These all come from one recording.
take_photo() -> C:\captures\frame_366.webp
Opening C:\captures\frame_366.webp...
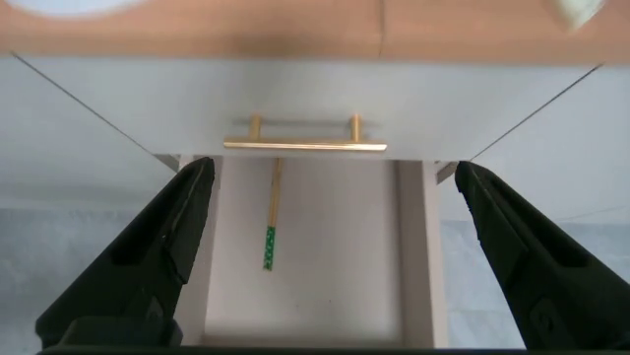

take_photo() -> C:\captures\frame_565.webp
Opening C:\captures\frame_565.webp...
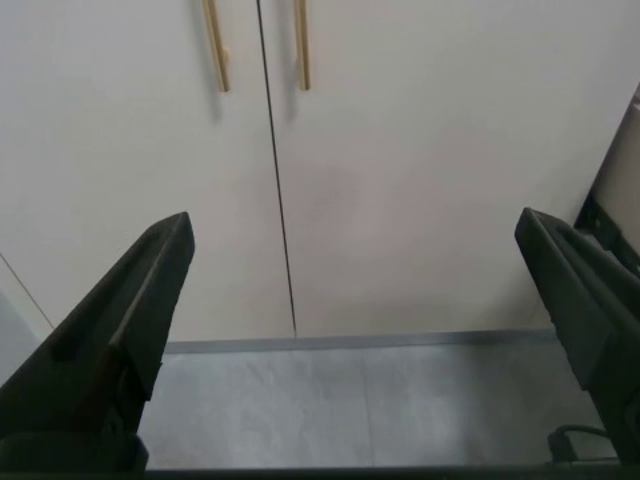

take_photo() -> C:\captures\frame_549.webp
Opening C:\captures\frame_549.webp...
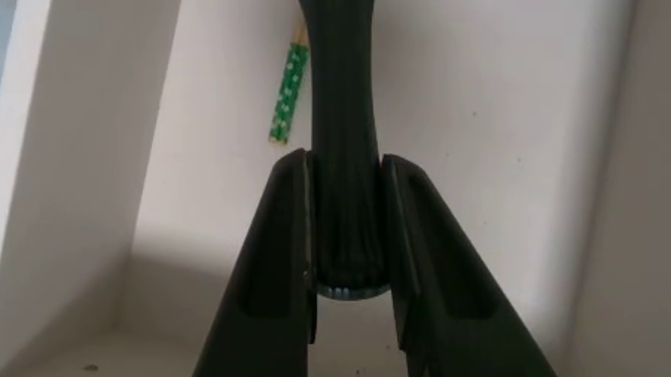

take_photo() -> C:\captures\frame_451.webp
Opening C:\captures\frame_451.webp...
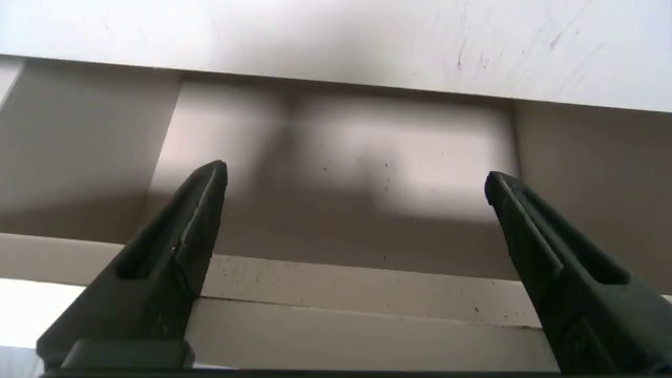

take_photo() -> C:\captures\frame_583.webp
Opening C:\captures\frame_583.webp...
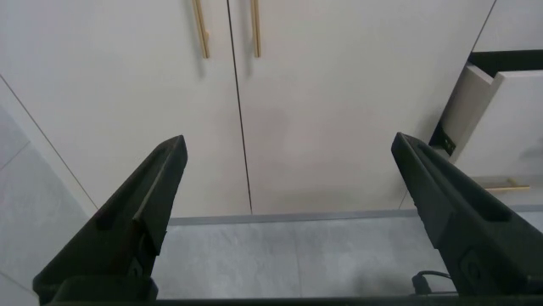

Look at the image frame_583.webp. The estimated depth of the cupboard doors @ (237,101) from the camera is 51.7 centimetres.
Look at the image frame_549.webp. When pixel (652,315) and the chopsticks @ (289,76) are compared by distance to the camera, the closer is pixel (652,315).
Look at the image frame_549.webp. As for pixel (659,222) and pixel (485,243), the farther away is pixel (485,243).
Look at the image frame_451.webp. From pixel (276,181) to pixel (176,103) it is 13.4 centimetres.
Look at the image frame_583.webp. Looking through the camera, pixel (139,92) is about 49.0 centimetres away.
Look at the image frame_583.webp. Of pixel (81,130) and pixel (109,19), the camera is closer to pixel (109,19).
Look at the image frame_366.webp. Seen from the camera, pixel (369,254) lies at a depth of 56.0 centimetres.
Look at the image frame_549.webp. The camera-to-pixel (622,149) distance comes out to 32.4 centimetres.
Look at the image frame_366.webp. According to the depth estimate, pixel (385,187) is 59.5 centimetres from the camera.
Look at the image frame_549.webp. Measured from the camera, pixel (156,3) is 33.2 centimetres away.
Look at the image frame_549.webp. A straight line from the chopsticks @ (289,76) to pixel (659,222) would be 25.2 centimetres long.
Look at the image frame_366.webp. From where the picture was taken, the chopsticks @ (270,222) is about 56.8 centimetres away.
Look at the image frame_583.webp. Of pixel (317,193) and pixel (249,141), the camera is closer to pixel (249,141).
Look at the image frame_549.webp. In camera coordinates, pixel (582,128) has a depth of 35.9 centimetres.
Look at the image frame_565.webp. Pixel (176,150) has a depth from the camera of 50.3 centimetres.
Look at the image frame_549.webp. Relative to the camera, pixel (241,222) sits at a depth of 36.9 centimetres.
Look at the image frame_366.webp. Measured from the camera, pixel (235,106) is 30.3 centimetres away.
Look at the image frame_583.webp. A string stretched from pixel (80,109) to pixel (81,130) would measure 5.2 centimetres.
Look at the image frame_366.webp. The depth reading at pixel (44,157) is 42.9 centimetres.
